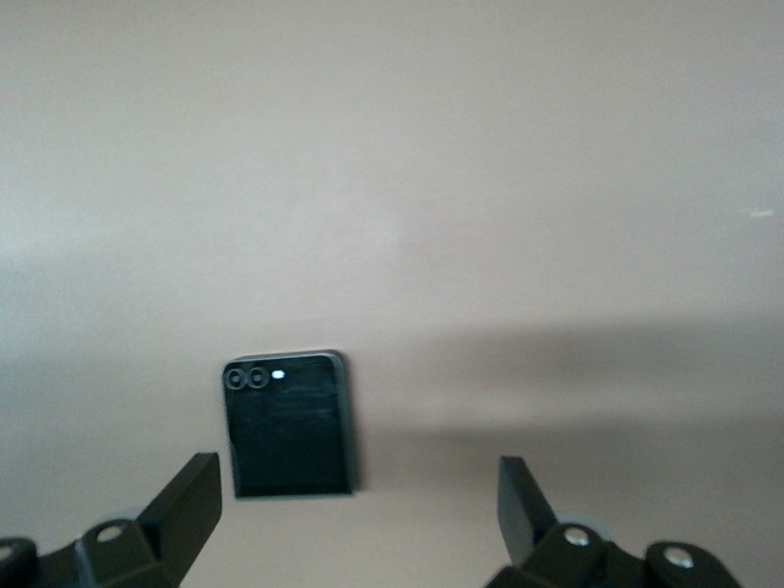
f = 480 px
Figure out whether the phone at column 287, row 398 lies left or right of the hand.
Left
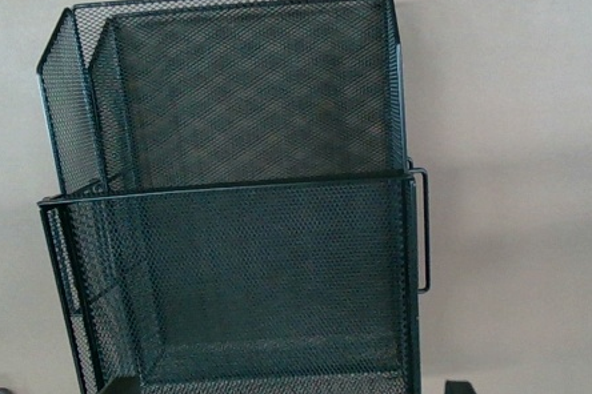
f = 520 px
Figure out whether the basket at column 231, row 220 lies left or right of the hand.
Left
